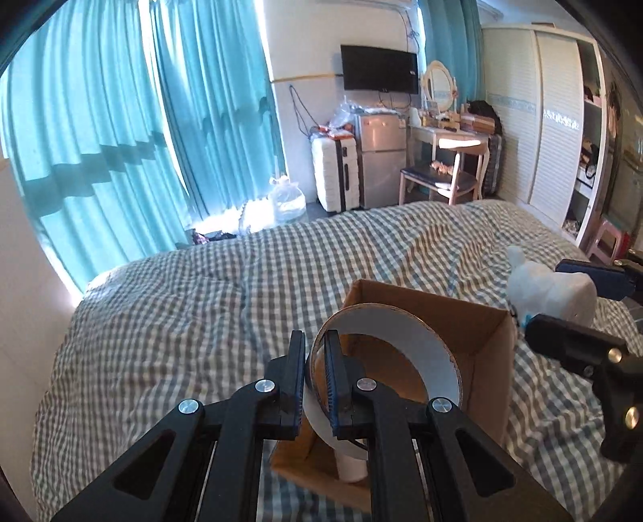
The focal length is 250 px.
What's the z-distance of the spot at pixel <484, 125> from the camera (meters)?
About 1.51 metres
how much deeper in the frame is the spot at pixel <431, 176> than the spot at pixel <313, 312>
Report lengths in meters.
About 1.01 metres
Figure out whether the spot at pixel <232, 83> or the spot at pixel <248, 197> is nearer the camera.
The spot at pixel <232, 83>
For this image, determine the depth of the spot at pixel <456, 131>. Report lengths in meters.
About 1.55 metres
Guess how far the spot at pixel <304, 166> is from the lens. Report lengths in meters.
About 2.01 metres
